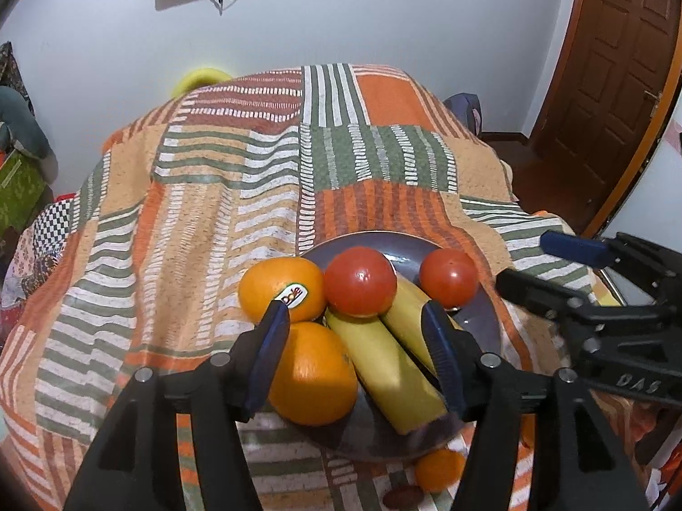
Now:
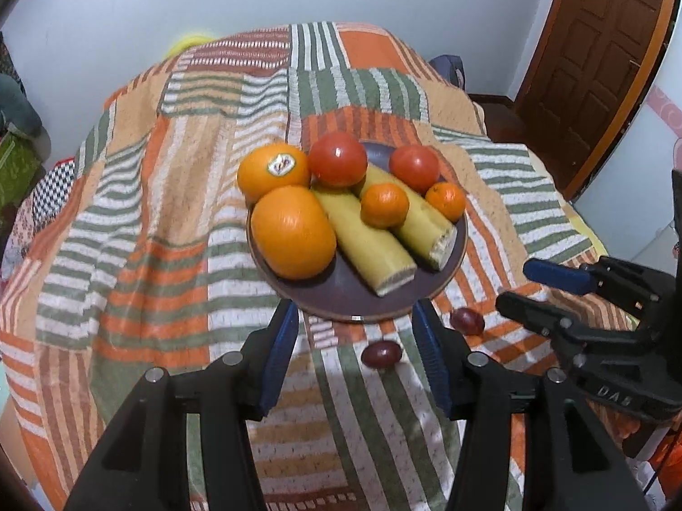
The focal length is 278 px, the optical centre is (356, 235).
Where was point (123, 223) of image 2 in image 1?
[116, 308]
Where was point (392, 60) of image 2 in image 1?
[415, 114]
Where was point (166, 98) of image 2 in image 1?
[162, 157]
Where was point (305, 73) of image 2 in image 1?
[319, 130]
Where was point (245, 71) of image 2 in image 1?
[251, 126]
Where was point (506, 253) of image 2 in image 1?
[540, 366]
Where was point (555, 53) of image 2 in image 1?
[570, 86]
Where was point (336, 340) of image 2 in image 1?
[355, 475]
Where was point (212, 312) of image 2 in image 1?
hidden
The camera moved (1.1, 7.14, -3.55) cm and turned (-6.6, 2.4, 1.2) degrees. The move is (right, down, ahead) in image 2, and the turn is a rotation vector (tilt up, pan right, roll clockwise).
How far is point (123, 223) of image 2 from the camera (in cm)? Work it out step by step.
Same point in image 1: (116, 308)
Lens distortion: too large to triangulate
Depth by eye ≈ 22.9 cm
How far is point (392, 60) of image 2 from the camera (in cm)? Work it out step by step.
Same point in image 1: (415, 114)
Lens distortion: too large to triangulate
Depth by eye ≈ 44.8 cm
